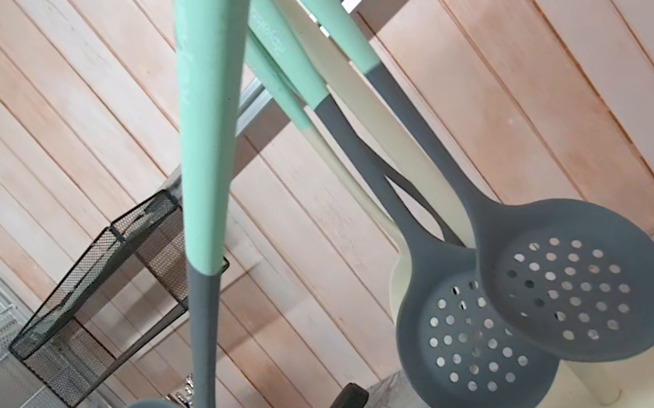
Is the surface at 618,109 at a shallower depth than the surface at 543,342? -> no
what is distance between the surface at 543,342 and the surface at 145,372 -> about 82.8 centimetres
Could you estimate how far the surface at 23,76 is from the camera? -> about 76.7 centimetres
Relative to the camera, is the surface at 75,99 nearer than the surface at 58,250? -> yes
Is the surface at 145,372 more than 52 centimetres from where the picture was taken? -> yes
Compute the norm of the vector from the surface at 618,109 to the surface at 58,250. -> about 83.1 centimetres
